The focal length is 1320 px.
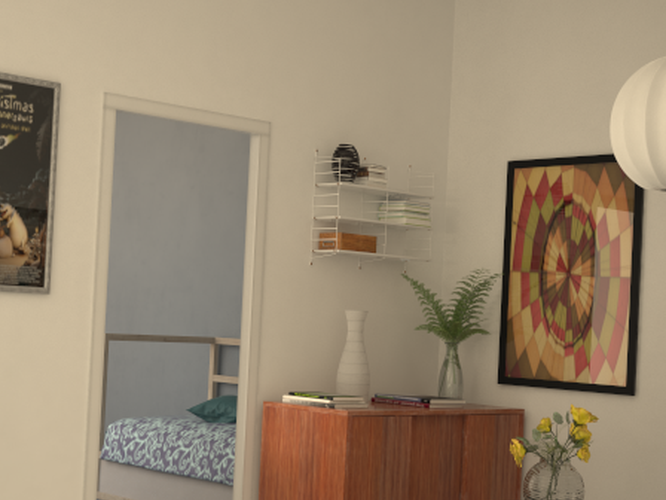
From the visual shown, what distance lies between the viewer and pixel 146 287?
29.3ft

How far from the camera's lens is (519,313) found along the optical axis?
6709 millimetres

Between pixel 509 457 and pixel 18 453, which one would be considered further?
pixel 509 457

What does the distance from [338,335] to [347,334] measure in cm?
6

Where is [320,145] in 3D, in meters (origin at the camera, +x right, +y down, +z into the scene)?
(-0.06, -0.51, 6.45)

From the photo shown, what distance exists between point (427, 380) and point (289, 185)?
1412 mm

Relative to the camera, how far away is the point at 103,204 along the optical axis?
5.52m

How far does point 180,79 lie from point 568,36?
2027 millimetres

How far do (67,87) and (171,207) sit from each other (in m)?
3.40

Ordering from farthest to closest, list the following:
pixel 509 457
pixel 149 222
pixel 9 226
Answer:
pixel 149 222, pixel 509 457, pixel 9 226

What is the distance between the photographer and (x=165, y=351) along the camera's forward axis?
872cm

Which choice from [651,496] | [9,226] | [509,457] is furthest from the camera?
[509,457]

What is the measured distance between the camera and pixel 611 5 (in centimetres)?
649

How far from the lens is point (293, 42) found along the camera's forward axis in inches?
249

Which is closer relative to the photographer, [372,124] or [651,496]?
[651,496]

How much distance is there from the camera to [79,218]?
5.44 meters

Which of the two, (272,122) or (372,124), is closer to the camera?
(272,122)

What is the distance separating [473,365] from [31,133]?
2764mm

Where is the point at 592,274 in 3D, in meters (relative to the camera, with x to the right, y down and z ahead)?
(1.23, 0.12, 6.43)

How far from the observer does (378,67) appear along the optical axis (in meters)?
6.75

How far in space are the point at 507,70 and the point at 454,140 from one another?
1.55 ft

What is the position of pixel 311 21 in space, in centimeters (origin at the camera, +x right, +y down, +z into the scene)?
(-11, -110, 641)

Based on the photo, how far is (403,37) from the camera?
689cm
